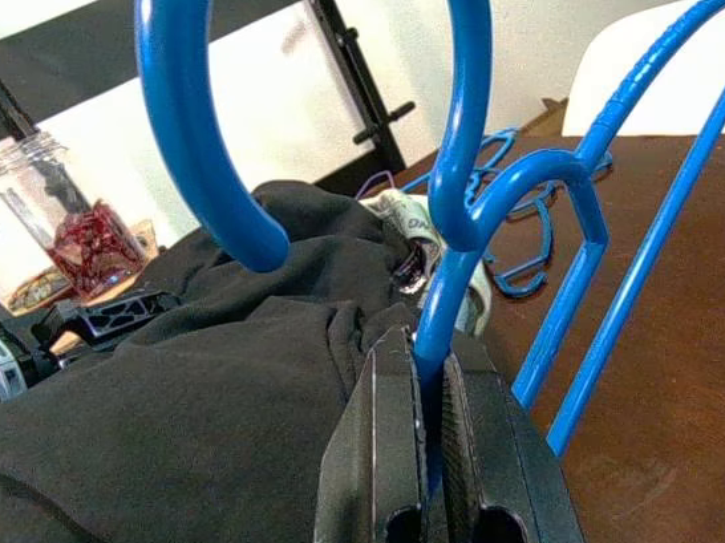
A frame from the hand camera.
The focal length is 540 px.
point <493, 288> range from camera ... 40.3 cm.
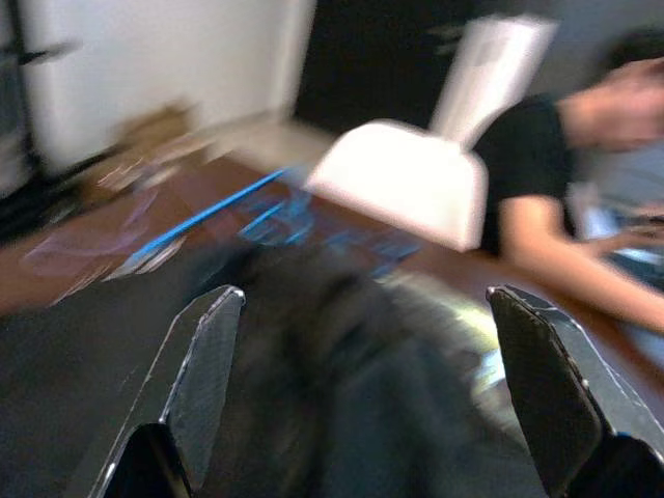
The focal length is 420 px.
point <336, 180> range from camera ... 76.6 cm.
